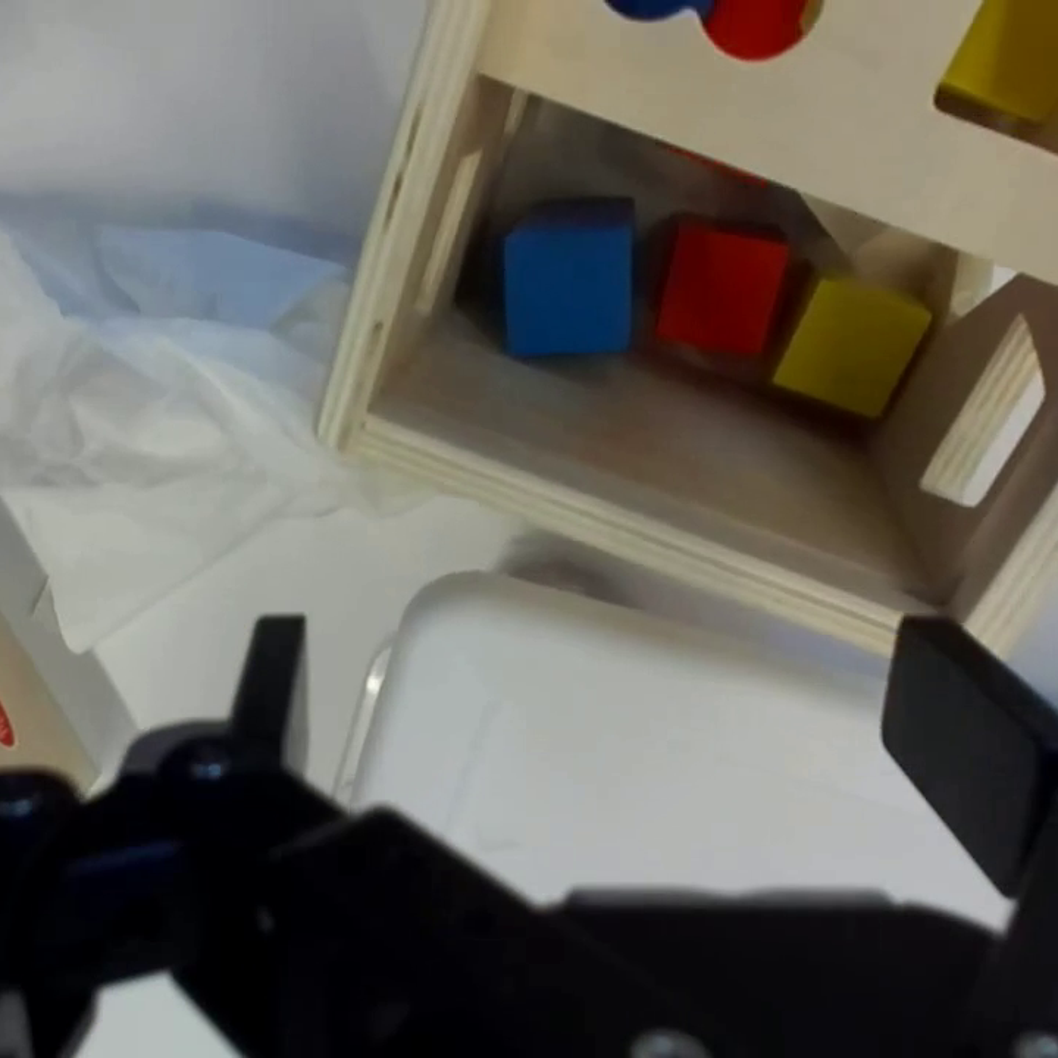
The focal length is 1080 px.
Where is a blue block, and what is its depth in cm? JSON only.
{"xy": [569, 279], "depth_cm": 26.1}
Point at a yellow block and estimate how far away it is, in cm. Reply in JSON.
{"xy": [854, 346], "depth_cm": 28.5}
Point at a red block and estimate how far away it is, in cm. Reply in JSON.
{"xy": [723, 287], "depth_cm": 28.3}
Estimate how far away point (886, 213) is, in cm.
18.4
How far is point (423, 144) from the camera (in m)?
0.19
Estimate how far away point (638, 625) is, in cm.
24.8
